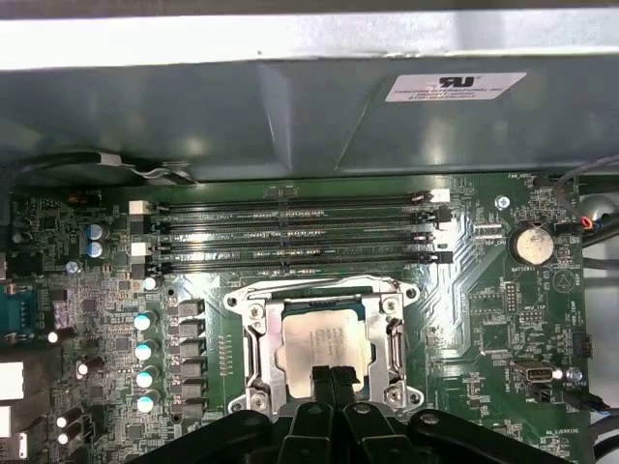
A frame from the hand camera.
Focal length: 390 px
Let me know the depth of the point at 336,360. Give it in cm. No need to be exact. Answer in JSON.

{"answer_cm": 20}

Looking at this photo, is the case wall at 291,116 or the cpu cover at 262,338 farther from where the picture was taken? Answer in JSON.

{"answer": "cpu cover"}

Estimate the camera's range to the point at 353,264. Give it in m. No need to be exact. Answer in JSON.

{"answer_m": 0.20}

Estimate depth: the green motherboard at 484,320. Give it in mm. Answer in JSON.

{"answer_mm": 206}

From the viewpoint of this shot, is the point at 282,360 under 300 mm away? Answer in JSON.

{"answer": true}

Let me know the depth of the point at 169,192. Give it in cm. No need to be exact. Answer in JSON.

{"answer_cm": 20}

